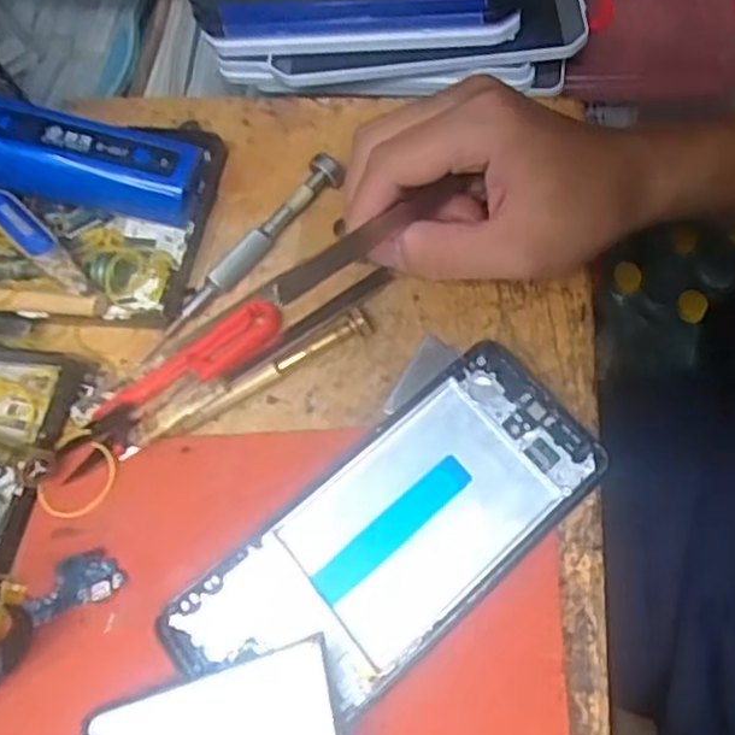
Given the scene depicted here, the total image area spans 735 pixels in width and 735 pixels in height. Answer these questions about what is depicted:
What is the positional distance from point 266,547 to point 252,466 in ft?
0.112

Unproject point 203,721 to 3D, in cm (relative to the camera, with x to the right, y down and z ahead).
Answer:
(-5.0, 11.3, 28.9)

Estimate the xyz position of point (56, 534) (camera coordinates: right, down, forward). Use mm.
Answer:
(-114, 60, 336)

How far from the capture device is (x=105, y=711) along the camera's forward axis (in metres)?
0.302

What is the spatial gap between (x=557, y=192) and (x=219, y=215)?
17.2 cm

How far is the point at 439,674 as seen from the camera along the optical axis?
0.293 m

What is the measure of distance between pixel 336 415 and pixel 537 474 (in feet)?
0.292

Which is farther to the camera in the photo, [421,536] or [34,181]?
[34,181]

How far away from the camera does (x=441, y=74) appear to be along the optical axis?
40.8 centimetres

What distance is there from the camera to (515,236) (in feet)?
0.989

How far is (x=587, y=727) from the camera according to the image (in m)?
0.278

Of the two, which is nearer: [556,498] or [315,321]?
[556,498]

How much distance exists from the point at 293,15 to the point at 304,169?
0.083 m

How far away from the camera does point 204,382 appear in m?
0.344

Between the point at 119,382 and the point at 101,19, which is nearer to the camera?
the point at 119,382

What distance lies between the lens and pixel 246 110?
1.345 ft

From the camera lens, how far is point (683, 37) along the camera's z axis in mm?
427

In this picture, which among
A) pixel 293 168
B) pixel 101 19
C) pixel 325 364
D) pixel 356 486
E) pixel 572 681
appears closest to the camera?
pixel 572 681

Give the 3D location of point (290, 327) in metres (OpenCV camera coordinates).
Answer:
(-0.031, -0.019, 0.355)

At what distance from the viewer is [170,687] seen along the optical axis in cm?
29.6

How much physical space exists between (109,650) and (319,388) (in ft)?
0.388

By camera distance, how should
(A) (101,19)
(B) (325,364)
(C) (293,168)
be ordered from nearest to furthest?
(B) (325,364) < (C) (293,168) < (A) (101,19)

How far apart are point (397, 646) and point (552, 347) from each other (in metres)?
0.133
